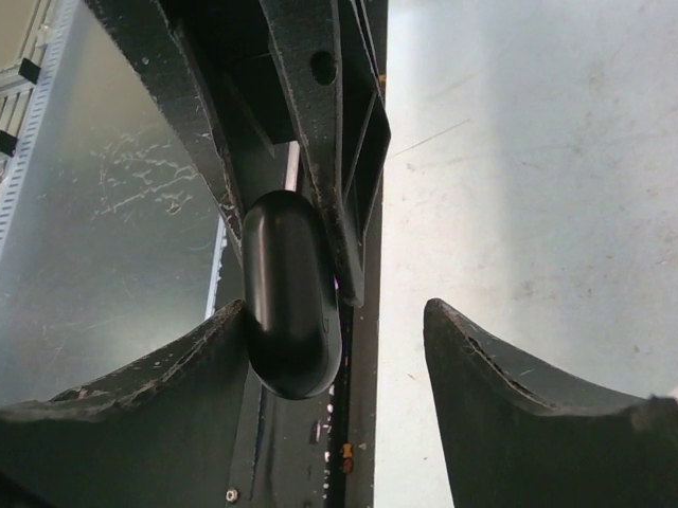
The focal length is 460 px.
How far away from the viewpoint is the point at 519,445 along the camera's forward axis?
0.070m

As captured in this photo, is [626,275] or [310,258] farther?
[626,275]

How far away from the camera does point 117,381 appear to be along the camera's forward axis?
8.3cm

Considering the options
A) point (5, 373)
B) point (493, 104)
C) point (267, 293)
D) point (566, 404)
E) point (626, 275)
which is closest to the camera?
point (566, 404)

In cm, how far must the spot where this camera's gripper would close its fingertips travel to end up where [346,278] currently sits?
1.2

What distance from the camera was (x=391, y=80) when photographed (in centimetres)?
41.6

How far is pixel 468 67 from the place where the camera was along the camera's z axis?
1.277 ft

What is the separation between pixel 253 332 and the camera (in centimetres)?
13.4

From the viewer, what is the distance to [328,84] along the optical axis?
132 mm

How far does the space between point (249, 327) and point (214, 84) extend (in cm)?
7.9

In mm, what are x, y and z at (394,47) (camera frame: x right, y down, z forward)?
(52, -195, 427)

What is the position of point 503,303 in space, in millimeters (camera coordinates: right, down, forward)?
(115, 34, 317)

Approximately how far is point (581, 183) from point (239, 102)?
258mm

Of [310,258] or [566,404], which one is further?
[310,258]

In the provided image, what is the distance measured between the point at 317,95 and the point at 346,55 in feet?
0.093

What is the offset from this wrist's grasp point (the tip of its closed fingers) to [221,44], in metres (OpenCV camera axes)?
(-0.038, -0.088, 0.001)

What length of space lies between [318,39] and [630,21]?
33.9 cm

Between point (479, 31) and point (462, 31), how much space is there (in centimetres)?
1.5

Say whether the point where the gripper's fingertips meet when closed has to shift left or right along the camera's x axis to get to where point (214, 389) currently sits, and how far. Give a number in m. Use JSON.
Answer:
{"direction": "left", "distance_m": 0.028}

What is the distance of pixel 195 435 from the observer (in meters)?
0.092

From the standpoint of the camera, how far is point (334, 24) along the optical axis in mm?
123

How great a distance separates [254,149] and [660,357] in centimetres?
26.6

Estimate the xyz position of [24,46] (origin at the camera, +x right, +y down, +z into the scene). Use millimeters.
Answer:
(-508, -337, 730)

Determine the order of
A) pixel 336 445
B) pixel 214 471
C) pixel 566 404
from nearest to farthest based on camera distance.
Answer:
pixel 566 404 < pixel 214 471 < pixel 336 445

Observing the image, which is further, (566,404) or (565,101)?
(565,101)

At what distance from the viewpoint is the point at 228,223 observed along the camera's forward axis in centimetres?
15.7

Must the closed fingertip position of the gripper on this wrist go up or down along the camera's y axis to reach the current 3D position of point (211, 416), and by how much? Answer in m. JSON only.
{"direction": "down", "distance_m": 0.019}
